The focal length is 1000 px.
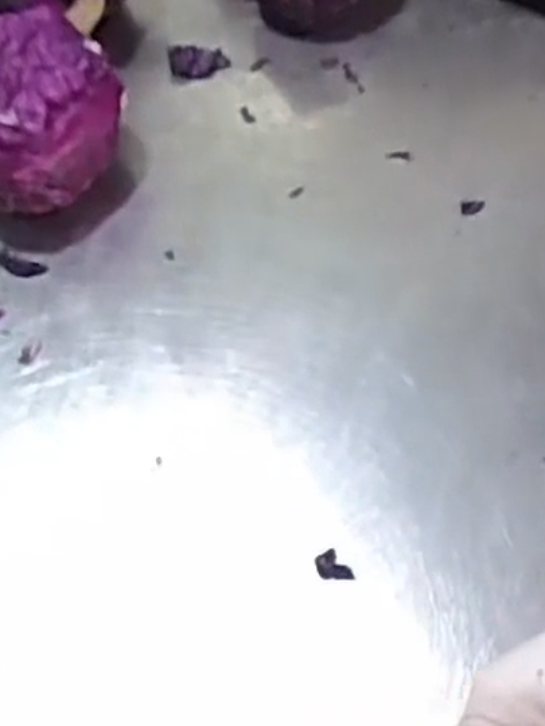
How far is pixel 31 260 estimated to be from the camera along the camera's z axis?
0.55m

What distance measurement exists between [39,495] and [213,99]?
0.868ft

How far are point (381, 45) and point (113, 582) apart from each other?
370 millimetres

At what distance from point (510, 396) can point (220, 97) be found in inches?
9.93

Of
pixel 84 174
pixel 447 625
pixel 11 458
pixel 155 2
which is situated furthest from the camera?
pixel 155 2

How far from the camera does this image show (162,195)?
0.58 metres

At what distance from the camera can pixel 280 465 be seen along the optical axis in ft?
1.62

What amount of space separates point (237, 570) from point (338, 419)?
94 mm

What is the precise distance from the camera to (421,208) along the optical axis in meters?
0.57

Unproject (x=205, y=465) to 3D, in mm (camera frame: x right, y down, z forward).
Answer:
(-33, 51, 495)

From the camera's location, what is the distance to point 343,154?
59.6cm

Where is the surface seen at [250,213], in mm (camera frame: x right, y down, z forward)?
(-12, -83, 574)

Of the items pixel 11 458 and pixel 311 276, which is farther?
pixel 311 276

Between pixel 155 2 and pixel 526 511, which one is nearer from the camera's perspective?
pixel 526 511

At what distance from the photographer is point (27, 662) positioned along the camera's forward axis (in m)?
0.45

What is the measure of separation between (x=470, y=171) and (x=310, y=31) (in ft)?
0.45

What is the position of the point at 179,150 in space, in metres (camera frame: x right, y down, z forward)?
(-0.054, -0.122, 0.594)

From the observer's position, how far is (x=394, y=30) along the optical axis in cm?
64.3

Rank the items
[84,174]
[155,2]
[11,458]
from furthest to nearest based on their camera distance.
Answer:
[155,2]
[84,174]
[11,458]

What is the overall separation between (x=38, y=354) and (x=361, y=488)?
18.5 cm

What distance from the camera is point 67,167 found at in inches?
21.32

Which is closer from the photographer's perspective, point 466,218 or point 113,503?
point 113,503

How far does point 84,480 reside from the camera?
497 mm
